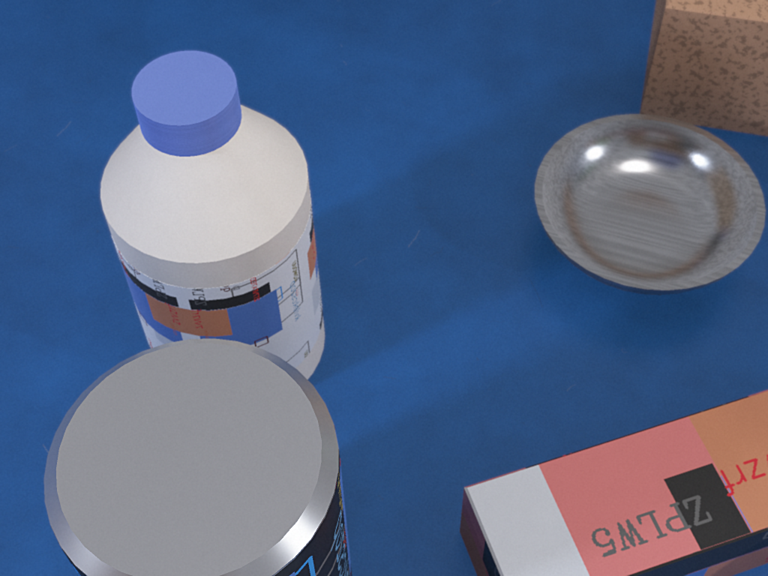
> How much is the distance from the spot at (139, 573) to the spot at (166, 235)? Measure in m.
0.110
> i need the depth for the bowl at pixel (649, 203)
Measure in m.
0.464
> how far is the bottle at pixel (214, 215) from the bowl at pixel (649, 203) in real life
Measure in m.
0.204
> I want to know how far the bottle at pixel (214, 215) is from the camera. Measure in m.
0.336
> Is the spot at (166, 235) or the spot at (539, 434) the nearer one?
spot at (166, 235)
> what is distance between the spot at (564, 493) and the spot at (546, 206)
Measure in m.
0.133
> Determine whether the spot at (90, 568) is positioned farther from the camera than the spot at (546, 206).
no
